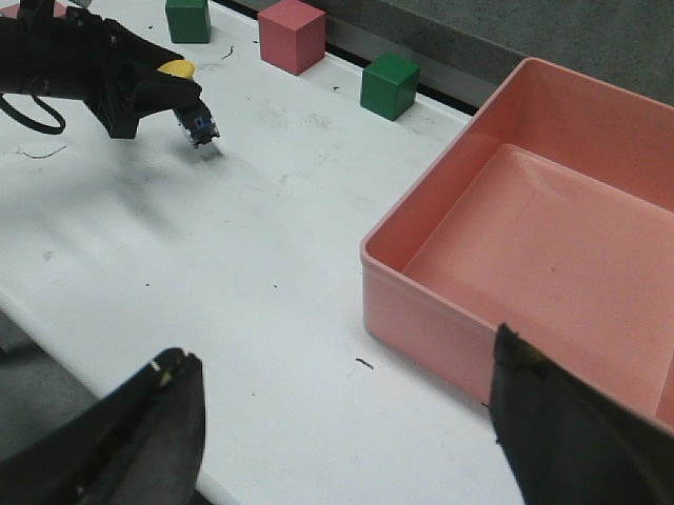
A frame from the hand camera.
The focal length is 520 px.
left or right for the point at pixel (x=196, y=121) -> Left.
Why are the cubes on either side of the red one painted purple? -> They're green, not purple.
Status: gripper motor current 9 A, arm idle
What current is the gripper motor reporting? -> 9 A
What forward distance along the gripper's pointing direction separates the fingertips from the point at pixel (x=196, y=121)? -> 407 millimeters.
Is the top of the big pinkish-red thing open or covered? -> Open at the top
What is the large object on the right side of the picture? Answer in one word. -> Bin
